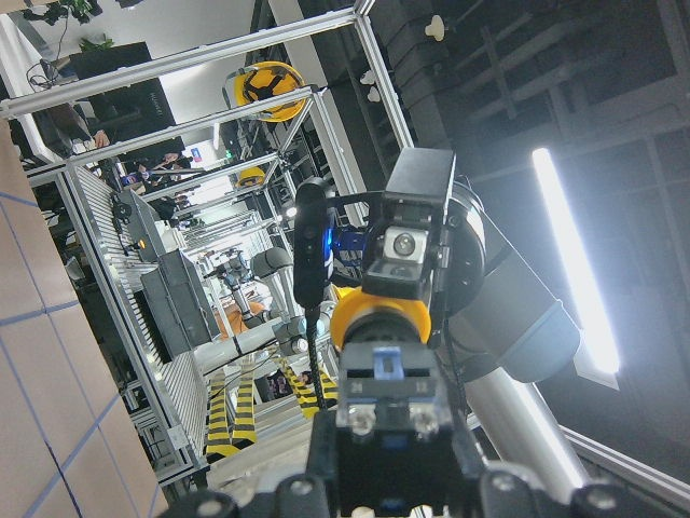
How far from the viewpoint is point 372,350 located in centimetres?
15.6

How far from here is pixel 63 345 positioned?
2.996 feet

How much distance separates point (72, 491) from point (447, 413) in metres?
0.79

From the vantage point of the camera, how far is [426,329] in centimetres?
19.4

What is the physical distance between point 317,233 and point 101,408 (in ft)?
2.90

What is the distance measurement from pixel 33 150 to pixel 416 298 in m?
1.74

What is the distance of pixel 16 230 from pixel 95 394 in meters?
0.34

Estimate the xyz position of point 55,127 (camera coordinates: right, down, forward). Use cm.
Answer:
(-100.9, -44.1, 170.4)

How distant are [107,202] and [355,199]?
1.93 meters

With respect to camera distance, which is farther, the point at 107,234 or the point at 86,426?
the point at 107,234

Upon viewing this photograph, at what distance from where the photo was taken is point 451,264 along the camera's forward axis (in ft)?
0.95

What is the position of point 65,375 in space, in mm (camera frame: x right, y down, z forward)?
(-496, 201, 867)

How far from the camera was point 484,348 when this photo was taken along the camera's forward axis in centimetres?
49.6

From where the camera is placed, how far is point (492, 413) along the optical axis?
1.793 ft

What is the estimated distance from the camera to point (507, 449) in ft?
1.81

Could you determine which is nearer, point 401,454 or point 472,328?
point 401,454

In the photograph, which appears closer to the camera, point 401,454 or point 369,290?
point 401,454

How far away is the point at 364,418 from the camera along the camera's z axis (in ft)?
0.41

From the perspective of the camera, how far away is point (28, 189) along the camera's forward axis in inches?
42.54

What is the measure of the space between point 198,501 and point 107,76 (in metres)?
1.25

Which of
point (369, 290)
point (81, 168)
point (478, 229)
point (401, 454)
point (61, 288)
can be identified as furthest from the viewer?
point (81, 168)

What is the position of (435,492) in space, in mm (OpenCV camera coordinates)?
(20, 59, 127)

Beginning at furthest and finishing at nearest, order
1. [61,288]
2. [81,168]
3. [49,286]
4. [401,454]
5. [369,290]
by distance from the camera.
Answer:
[81,168] > [61,288] > [49,286] > [369,290] > [401,454]
